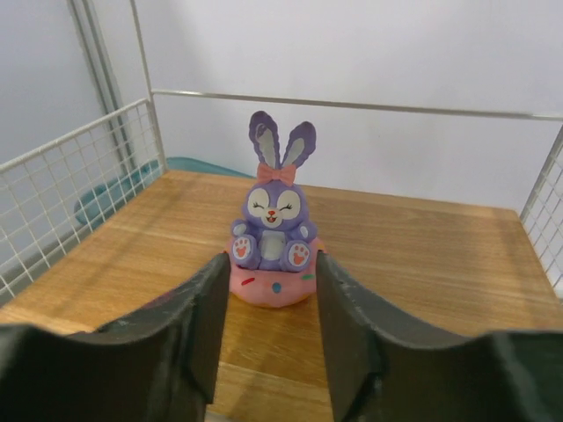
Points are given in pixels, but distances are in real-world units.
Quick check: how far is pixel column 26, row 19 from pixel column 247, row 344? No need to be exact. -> Around 67 centimetres.
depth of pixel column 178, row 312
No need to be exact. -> Around 8 centimetres.
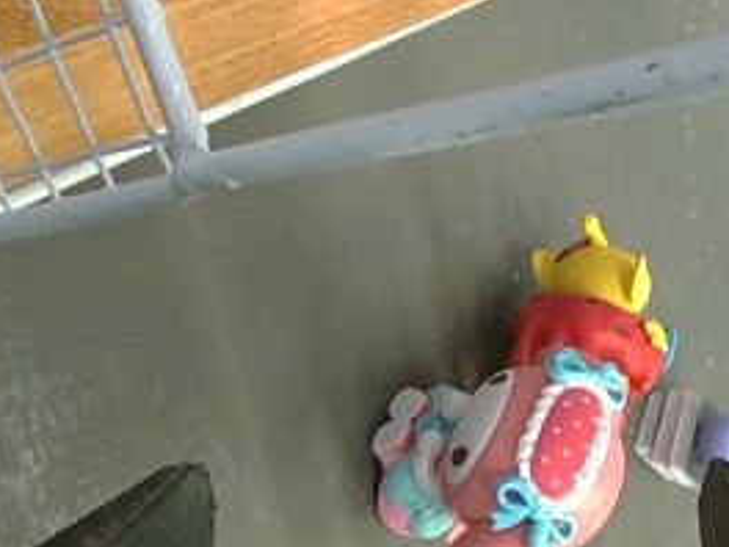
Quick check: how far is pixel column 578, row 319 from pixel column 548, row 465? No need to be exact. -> Around 5 centimetres.
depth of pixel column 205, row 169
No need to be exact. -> Around 11 centimetres.
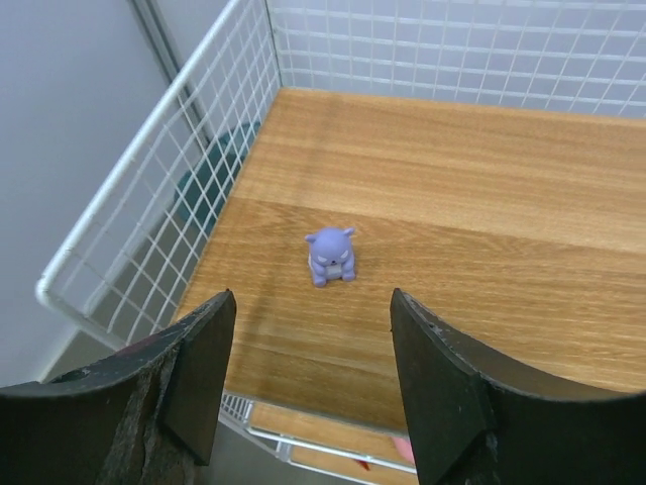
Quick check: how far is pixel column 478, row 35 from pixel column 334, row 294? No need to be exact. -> Around 44 centimetres.
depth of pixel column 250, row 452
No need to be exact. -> Around 52 centimetres.
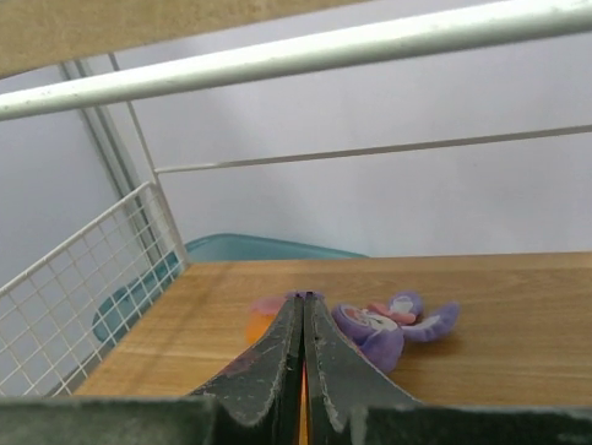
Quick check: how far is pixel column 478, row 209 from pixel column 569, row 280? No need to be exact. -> Around 35 centimetres.
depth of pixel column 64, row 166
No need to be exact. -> Around 72 centimetres.
